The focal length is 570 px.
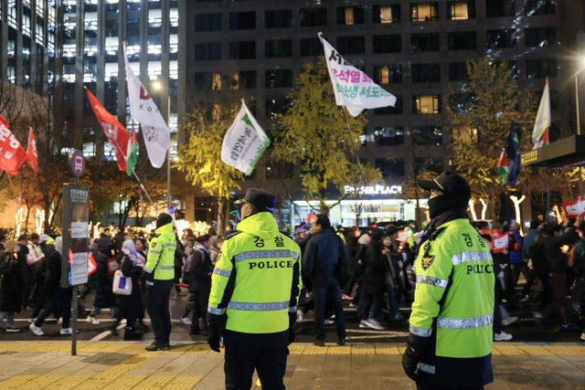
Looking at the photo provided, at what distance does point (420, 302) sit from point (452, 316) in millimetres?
213

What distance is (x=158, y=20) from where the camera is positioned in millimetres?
73062

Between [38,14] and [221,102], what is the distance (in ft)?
130

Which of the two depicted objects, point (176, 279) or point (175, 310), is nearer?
point (175, 310)

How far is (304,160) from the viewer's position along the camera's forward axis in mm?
34281

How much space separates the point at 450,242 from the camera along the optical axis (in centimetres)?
346

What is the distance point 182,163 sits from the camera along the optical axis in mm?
35156

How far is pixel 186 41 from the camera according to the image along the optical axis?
192 feet

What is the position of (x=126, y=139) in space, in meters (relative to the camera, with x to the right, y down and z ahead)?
(-5.97, -2.00, 20.58)

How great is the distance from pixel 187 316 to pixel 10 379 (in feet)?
18.2

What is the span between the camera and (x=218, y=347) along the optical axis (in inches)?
175

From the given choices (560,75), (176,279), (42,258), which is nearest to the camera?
(42,258)

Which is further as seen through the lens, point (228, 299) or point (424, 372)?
point (228, 299)

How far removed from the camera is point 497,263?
11070 millimetres

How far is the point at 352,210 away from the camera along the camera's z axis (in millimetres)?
50625

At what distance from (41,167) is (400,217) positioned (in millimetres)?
29998

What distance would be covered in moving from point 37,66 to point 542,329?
6073 cm

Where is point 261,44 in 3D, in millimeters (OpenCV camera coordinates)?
(-3038, -14965, 56781)

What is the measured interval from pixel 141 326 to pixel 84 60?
71.1 m

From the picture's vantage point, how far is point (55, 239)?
46.0 ft

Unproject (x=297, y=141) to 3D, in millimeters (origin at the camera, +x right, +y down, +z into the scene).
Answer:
(286, -3072, 32594)

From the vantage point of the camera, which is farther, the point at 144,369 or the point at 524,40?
the point at 524,40

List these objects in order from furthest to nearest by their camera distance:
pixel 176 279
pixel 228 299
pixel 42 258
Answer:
pixel 176 279, pixel 42 258, pixel 228 299
